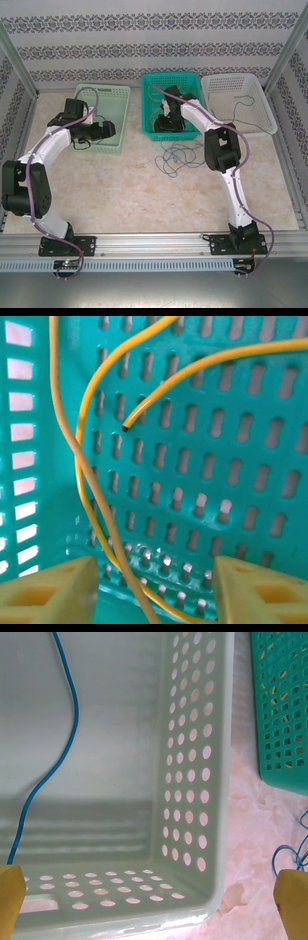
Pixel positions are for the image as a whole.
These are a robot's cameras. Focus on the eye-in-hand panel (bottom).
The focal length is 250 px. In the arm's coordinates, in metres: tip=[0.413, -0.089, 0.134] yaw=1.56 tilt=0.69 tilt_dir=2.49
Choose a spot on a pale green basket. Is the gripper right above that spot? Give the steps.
Pale green basket: at (222, 728)
Spot straight below the gripper: (84, 841)
Error right in the picture: about 0.066 m
Error up in the picture: about 0.077 m
Picture right, in the arm's axes = (cos(yaw), sin(yaw)) = (cos(1.56), sin(1.56)) = (0.011, 1.000)
Picture up, in the arm's axes = (-sin(yaw), cos(yaw)) = (-1.000, 0.011)
Move = error right * picture right + error up * picture up = 0.066 * (0.011, 1.000) + 0.077 * (-1.000, 0.011) = (-0.076, 0.067) m
Target = tip + move = (0.413, -0.089) + (-0.076, 0.067) = (0.337, -0.022) m
Distance to move = sqrt((-0.076)^2 + 0.067^2) = 0.101 m
Lined up (within 0.02 m)? 0.101 >= 0.02, so no
